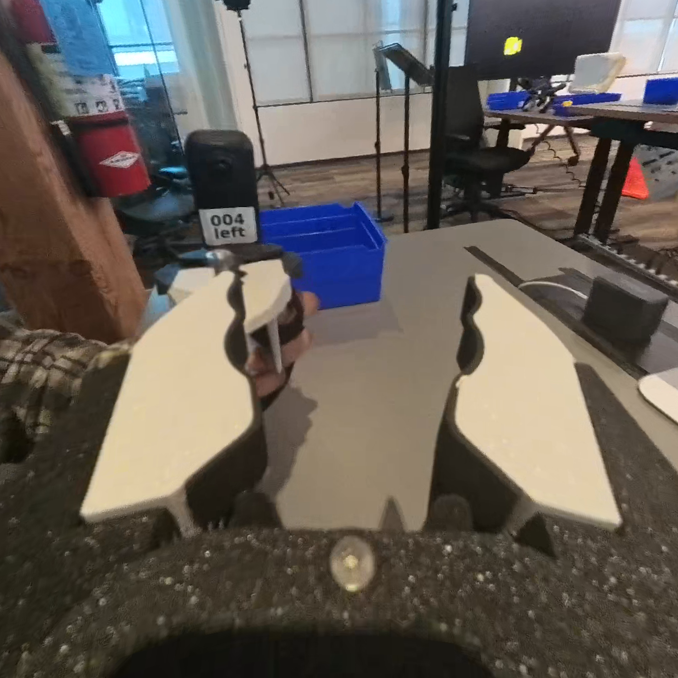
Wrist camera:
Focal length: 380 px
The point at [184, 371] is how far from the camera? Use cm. About 8.6 cm.
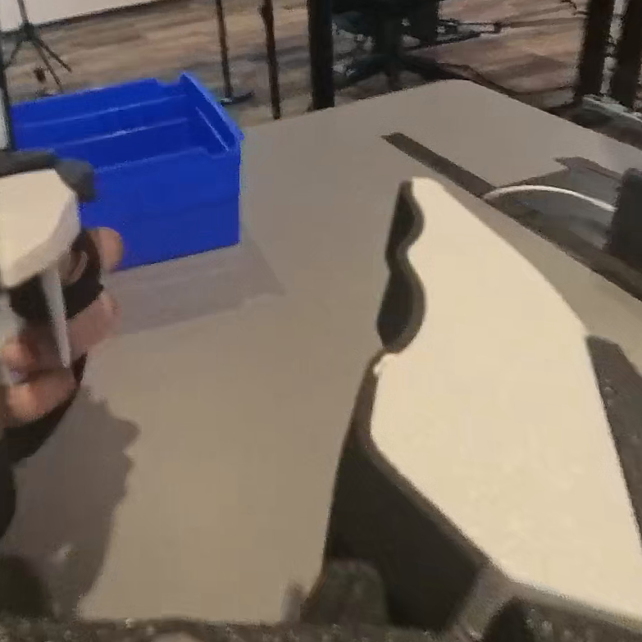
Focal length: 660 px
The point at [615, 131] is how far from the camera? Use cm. About 239.8 cm.
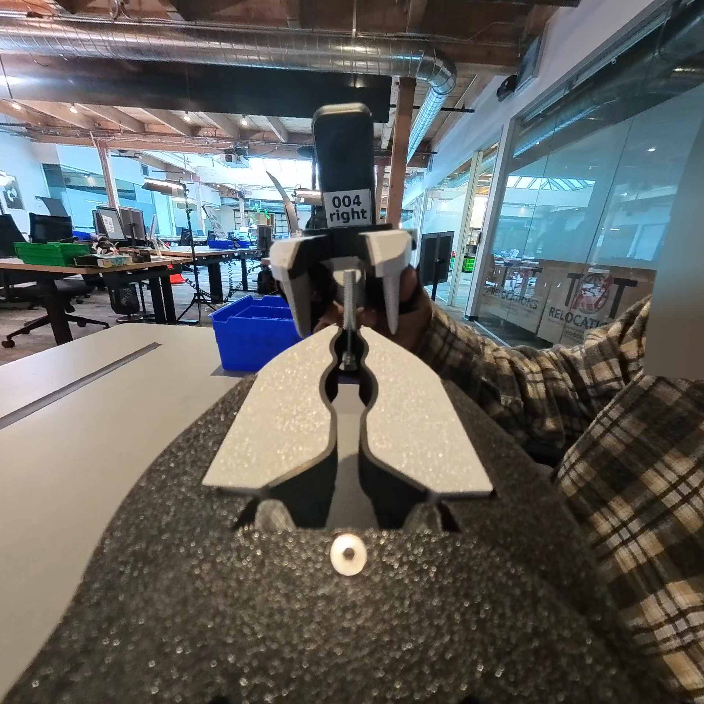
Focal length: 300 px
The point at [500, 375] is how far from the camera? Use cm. About 29.7 cm.
